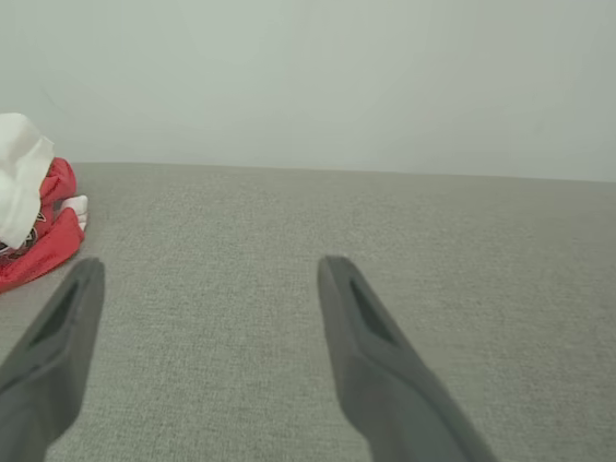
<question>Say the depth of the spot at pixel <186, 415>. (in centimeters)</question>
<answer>23.2 cm</answer>
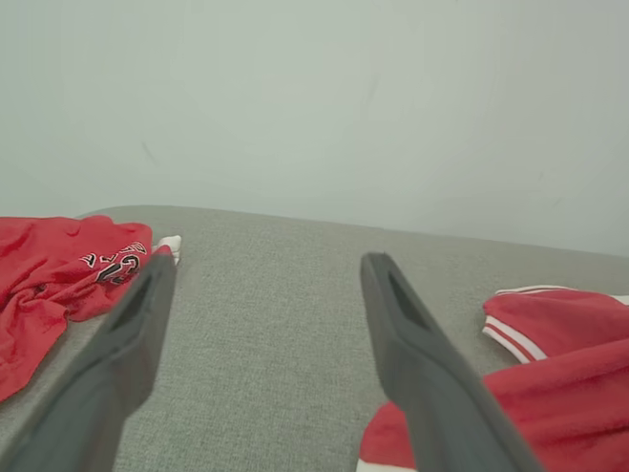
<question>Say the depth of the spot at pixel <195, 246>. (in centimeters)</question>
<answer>42.7 cm</answer>
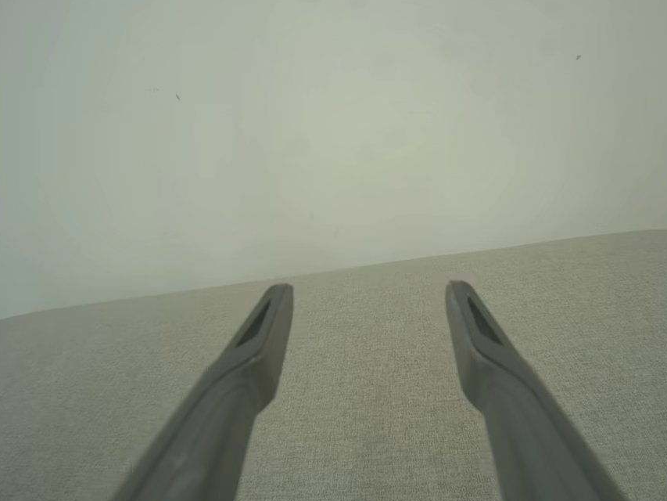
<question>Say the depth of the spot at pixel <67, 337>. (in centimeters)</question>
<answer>47.5 cm</answer>
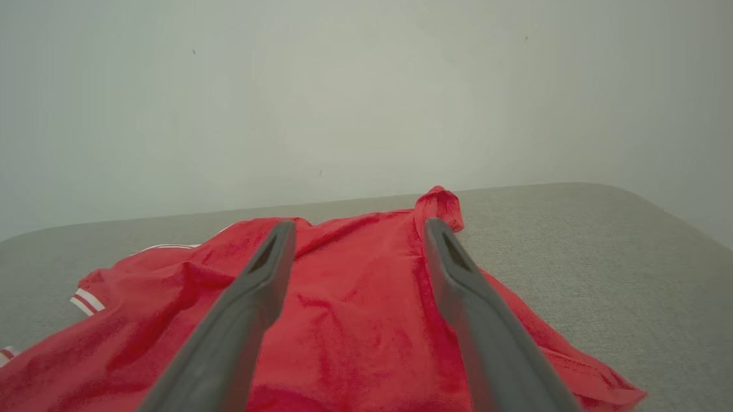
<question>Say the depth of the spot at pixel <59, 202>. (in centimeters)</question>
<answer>72.4 cm</answer>
